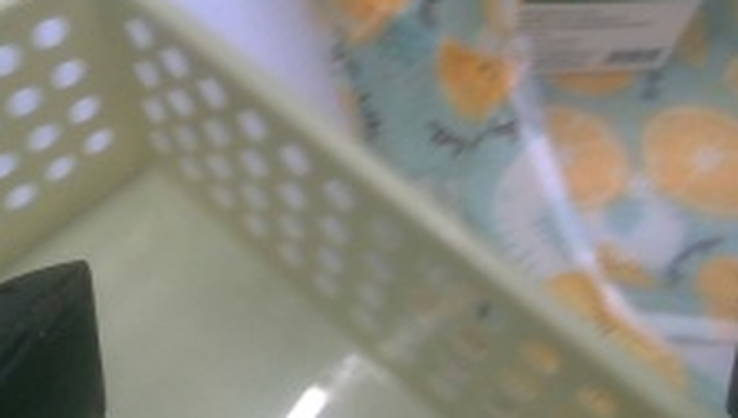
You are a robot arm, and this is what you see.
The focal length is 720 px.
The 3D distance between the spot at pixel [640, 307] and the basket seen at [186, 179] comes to 158 millimeters.
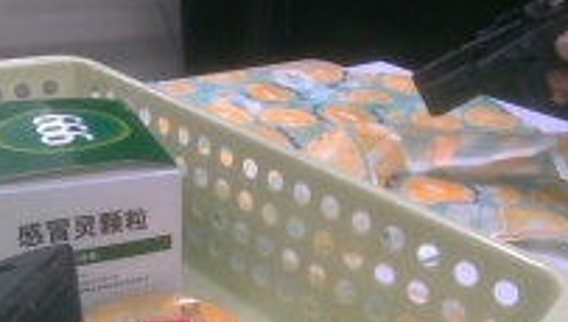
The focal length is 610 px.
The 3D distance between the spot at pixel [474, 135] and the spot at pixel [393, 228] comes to 325 millimeters.
